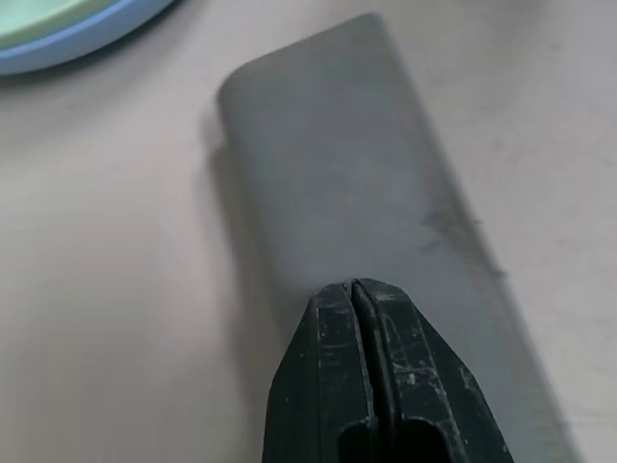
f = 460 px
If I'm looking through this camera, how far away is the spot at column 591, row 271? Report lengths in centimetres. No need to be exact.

About 14 centimetres.

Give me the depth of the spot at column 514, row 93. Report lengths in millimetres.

Around 160 millimetres.

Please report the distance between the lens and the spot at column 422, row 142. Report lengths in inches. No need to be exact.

About 5 inches.

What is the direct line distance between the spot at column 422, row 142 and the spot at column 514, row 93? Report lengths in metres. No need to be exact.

About 0.06 metres.

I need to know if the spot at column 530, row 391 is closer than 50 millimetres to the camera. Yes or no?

No.

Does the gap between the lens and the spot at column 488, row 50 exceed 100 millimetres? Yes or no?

Yes.

